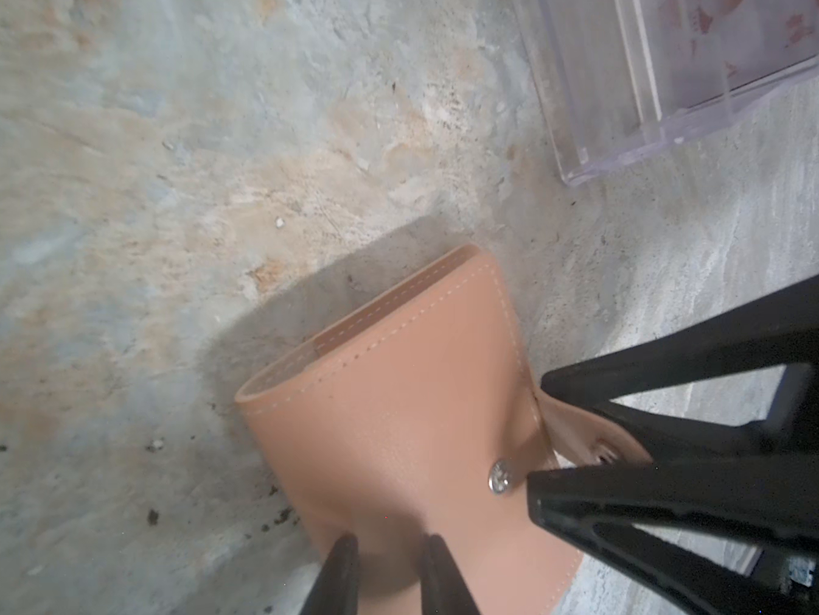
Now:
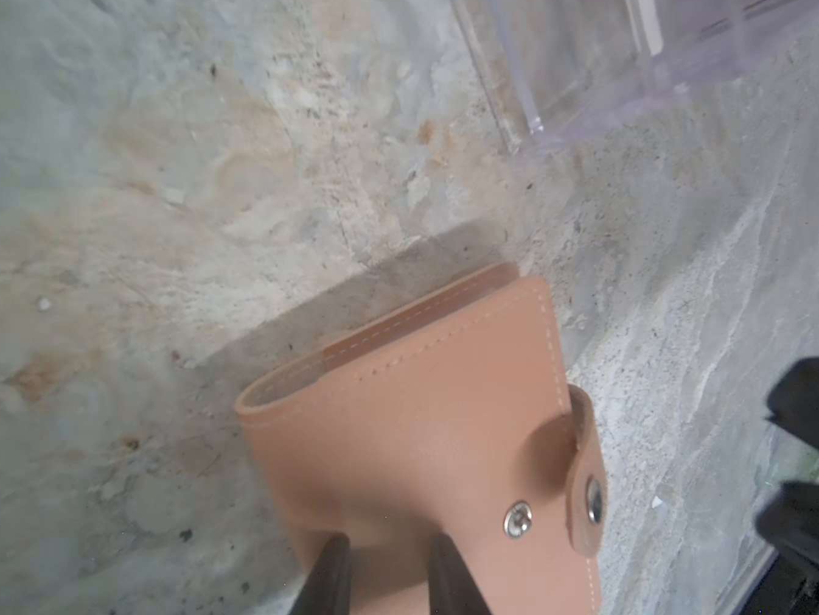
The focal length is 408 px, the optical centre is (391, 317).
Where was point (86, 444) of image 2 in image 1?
[287, 335]
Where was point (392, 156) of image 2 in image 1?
[490, 164]
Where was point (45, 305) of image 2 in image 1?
[279, 223]
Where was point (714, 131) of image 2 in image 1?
[689, 188]
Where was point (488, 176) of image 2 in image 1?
[548, 190]
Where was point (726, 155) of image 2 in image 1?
[698, 207]
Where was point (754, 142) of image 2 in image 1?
[715, 202]
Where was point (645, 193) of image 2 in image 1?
[646, 225]
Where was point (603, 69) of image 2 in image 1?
[619, 129]
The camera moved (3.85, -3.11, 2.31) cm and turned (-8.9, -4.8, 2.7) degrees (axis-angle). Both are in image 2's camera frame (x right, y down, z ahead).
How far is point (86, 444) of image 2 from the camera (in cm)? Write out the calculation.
Match in image 1: (287, 335)
Lens distortion: small, but non-square pixels can throw off triangulation
Depth ≈ 7.3 cm
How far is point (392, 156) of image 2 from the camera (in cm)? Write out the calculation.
Match in image 1: (490, 164)
Lens distortion: small, but non-square pixels can throw off triangulation
Depth ≈ 9.3 cm
